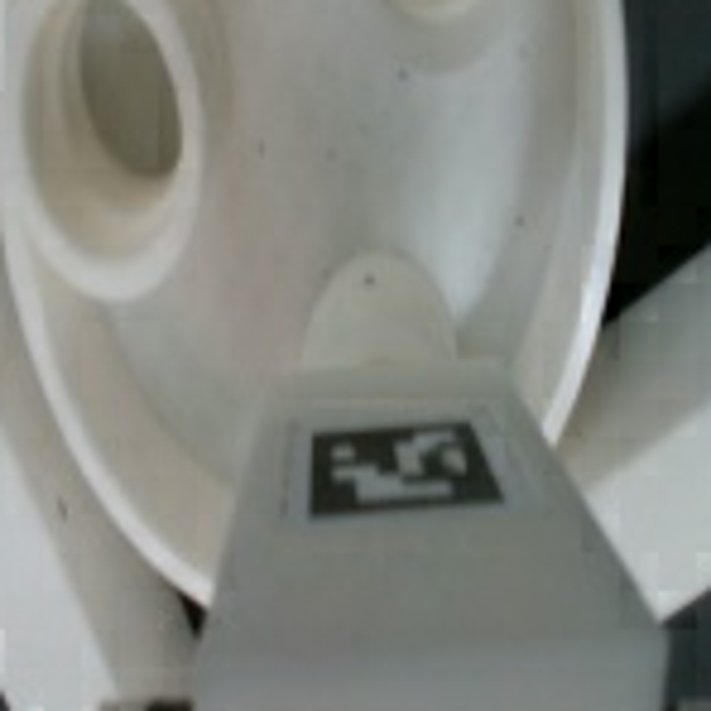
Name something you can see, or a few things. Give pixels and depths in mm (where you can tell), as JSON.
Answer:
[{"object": "seat", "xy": [295, 160], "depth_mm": 143}, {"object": "leg block", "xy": [415, 617]}]

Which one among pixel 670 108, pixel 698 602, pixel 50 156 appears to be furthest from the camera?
pixel 698 602

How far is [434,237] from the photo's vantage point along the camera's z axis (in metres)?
0.146

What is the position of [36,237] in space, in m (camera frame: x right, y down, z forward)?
(-0.052, -0.011, 0.125)

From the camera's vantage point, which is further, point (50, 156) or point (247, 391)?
point (247, 391)

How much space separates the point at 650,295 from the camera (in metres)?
0.158

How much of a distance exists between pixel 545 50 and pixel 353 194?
3.8 cm

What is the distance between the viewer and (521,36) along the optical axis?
0.134 m

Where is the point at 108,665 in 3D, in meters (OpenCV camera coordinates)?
(-0.048, 0.034, 0.147)

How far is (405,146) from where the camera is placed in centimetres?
14.2

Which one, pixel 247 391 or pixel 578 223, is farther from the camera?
pixel 247 391

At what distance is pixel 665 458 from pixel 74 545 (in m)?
0.108

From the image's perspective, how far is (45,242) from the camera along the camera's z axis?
12.5cm

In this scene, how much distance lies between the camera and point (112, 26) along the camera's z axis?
140 millimetres

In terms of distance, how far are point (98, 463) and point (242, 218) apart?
0.120 ft

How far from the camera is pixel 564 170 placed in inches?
5.27

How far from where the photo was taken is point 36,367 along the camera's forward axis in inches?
5.19

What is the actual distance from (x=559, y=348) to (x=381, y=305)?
0.107ft
